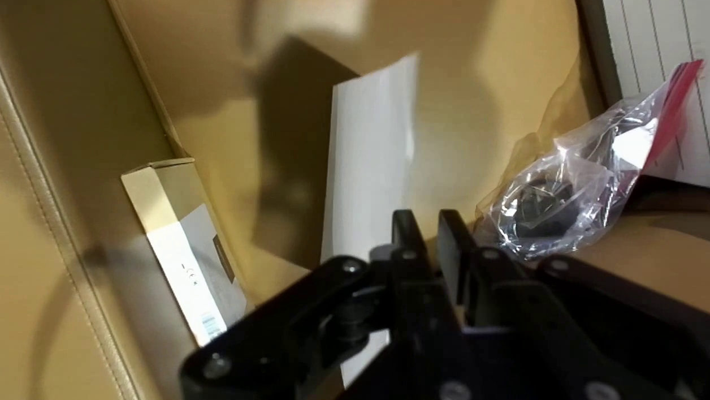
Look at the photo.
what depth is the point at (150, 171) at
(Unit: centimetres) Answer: That's 33.3 cm.
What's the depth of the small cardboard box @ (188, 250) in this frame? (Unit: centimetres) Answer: 34.3 cm or so.
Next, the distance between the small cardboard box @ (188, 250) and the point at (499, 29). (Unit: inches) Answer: Estimated: 17.6 in.
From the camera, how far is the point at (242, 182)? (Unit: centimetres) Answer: It's 49.5 cm away.
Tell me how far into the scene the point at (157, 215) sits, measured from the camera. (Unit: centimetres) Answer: Close to 33.4 cm.
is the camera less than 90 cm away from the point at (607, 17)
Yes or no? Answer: Yes.
